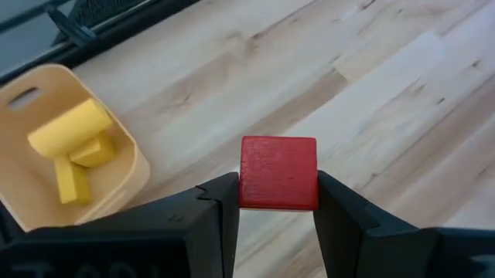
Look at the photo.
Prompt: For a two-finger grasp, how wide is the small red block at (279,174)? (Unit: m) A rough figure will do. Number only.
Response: 0.03

